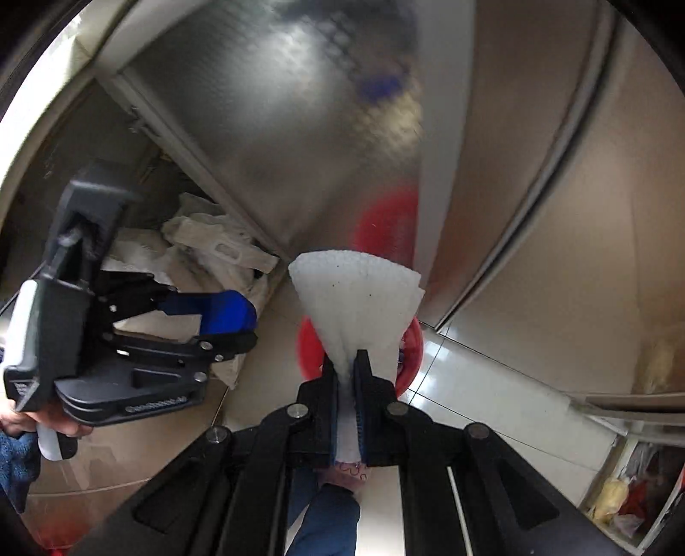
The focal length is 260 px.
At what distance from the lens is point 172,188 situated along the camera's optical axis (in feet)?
1.283

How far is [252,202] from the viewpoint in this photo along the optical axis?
1.080 ft

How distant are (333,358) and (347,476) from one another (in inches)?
23.07

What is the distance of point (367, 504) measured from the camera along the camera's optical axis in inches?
21.15

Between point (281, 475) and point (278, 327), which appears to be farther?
point (278, 327)

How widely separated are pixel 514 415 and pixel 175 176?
3.193 ft

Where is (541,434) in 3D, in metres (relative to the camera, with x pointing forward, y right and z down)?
(0.506, 0.561, 0.412)

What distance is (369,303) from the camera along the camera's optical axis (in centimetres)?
12.3

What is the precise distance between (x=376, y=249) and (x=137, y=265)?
39.9 centimetres

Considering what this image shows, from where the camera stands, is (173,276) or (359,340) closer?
(359,340)

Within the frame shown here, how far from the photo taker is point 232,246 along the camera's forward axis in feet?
1.557

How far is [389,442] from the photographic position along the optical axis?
0.215ft

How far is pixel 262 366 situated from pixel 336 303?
0.641 metres

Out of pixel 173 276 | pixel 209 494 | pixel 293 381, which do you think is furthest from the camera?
pixel 293 381

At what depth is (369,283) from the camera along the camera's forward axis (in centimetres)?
12.4

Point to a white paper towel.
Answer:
(358, 308)

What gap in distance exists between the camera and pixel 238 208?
1.134ft

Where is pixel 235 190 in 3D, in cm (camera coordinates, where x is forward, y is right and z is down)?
(30.7, -14.8, -13.4)
